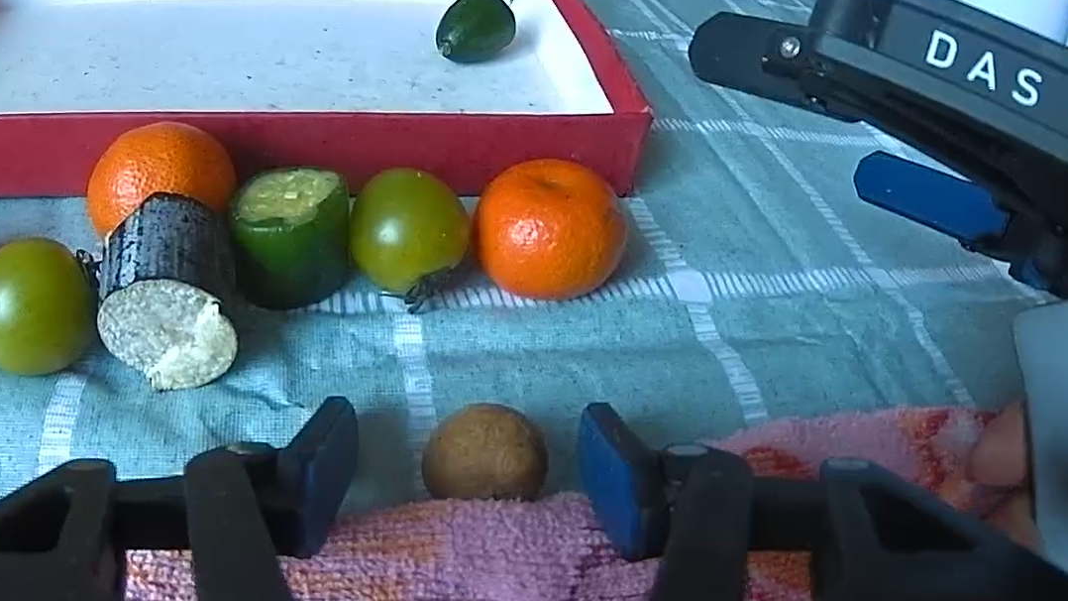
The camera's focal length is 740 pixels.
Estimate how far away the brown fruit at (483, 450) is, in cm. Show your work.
Actual size ≈ 2.6 cm
Opposite edges: (424, 450), (546, 452)
Apparent size = √((546 − 424)² + (452 − 450)²) = 122 px
Distance from the camera = focal length × actual size ÷ apparent size = 740 × 2.6 ÷ 122 = 15.8 cm
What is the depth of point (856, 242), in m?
0.27
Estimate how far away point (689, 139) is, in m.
0.31
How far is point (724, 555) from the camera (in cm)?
7.1
